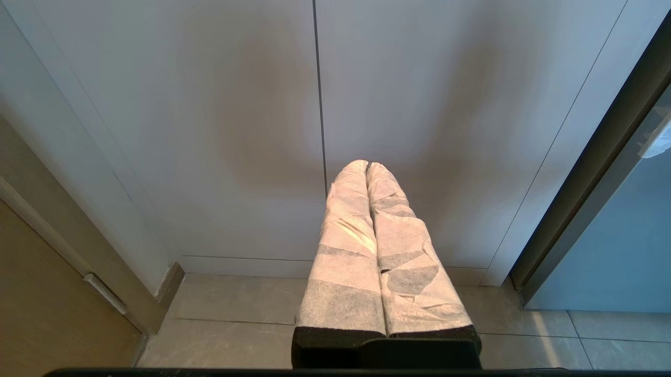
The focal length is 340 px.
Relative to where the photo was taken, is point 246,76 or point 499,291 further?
point 499,291

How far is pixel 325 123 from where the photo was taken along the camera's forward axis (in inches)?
26.68

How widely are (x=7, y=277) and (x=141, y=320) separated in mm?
413

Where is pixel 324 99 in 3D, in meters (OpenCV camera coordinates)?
(-0.021, -0.177, 0.639)

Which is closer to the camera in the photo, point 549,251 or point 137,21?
point 137,21

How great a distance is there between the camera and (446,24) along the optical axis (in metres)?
0.53

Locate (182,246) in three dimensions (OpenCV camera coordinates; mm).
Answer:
(-467, 162, 1030)

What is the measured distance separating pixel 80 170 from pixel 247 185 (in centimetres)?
33.7

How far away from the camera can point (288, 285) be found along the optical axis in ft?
3.66

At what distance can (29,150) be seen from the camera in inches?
22.41

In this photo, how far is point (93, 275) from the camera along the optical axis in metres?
0.73

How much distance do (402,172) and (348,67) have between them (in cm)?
27.1

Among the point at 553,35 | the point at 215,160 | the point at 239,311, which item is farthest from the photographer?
the point at 239,311

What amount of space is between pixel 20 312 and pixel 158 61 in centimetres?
51.0

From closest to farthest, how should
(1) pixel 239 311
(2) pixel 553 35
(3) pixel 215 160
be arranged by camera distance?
(2) pixel 553 35 < (3) pixel 215 160 < (1) pixel 239 311

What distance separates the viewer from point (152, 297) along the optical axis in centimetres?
98.3

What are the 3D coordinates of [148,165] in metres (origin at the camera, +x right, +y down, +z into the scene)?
(-0.433, -0.064, 0.779)

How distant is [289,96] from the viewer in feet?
2.10

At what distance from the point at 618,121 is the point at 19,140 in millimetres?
1061

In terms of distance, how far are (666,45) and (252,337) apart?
1.12 m

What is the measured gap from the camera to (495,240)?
2.991ft

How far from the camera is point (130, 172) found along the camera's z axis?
0.80 metres
